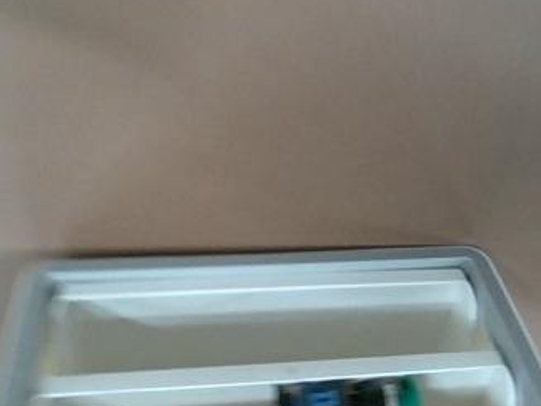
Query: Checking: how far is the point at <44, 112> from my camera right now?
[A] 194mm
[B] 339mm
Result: [B]
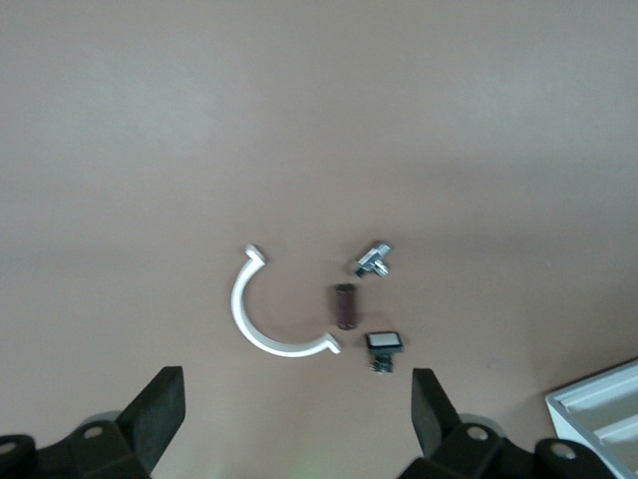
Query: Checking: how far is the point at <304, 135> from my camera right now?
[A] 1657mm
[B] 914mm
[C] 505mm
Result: [C]
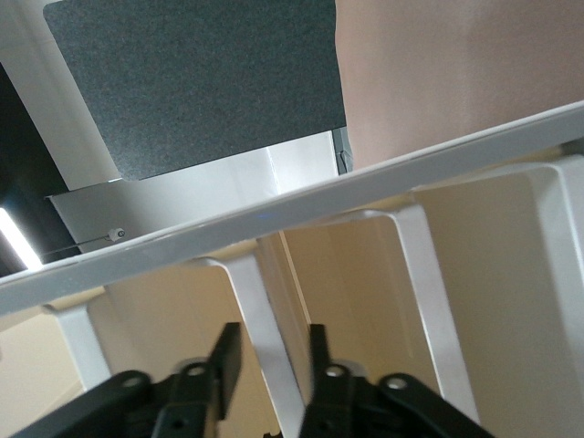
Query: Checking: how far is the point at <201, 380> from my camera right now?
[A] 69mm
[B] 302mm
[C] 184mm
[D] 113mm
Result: [D]
